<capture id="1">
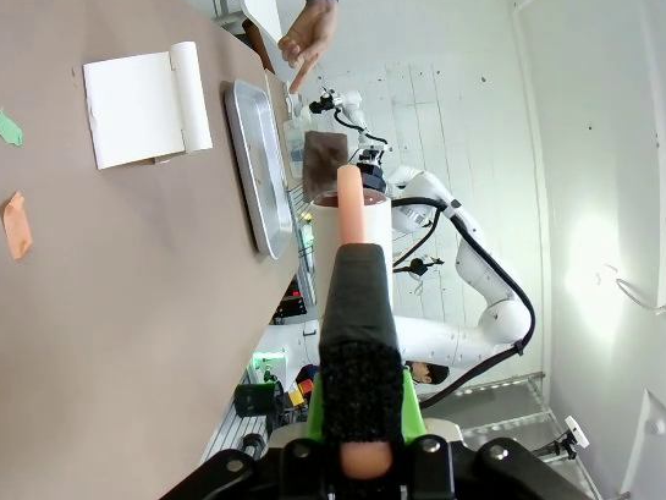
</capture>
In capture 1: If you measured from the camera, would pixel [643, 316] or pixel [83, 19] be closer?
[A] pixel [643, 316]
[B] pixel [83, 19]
[B] pixel [83, 19]
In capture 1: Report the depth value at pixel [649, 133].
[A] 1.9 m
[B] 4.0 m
[A] 1.9 m
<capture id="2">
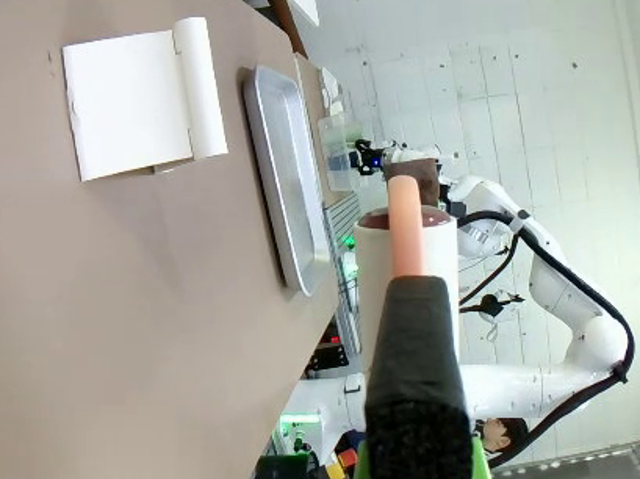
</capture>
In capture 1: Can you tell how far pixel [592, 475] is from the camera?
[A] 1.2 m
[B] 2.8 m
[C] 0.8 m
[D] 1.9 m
[B] 2.8 m
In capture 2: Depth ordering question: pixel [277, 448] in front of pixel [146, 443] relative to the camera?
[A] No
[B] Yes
[A] No
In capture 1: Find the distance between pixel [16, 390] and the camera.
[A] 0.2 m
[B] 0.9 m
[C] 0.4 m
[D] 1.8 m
[A] 0.2 m
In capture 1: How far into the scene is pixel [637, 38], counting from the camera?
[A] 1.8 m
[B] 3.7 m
[A] 1.8 m
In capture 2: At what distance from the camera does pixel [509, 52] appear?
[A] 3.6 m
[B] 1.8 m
[A] 3.6 m
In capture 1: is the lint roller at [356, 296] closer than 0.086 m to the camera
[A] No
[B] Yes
[A] No
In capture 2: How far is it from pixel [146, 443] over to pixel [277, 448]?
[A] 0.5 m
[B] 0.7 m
[B] 0.7 m
